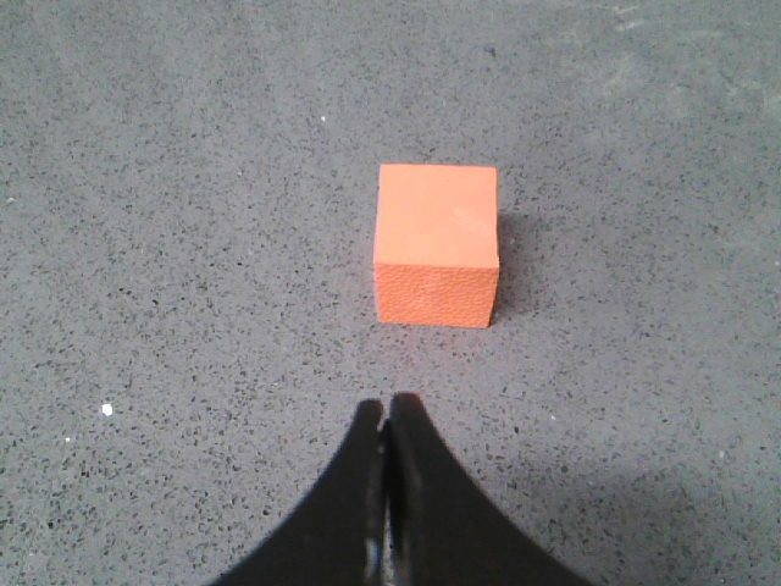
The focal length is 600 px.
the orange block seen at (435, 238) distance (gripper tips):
17.2 centimetres
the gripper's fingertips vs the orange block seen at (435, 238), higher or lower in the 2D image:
lower
